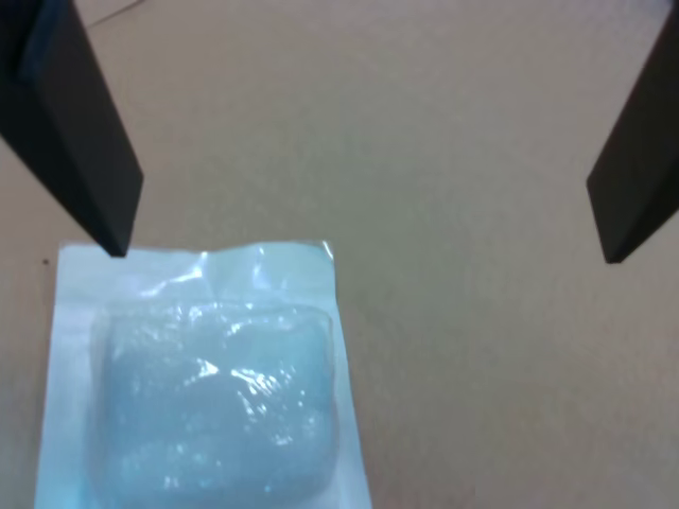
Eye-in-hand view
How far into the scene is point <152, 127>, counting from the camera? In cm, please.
about 21.9cm
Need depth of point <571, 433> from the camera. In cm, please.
about 17.8cm
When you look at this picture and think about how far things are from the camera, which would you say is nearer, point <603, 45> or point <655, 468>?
point <655, 468>
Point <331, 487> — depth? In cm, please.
about 15.6cm
